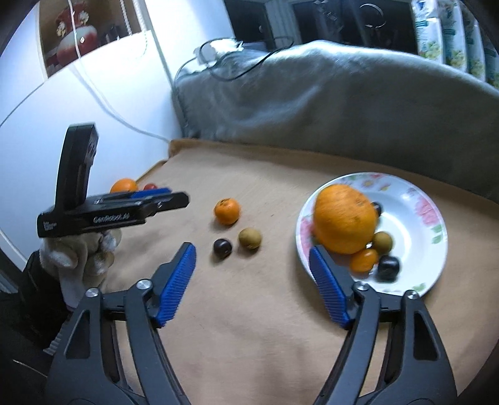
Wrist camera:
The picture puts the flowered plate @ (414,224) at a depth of 16.4 cm.
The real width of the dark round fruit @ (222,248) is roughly 2.4 cm.
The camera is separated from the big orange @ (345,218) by 15.6 cm.
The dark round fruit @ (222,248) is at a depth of 22.3 cm.
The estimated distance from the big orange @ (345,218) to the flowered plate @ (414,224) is 11.2 cm.
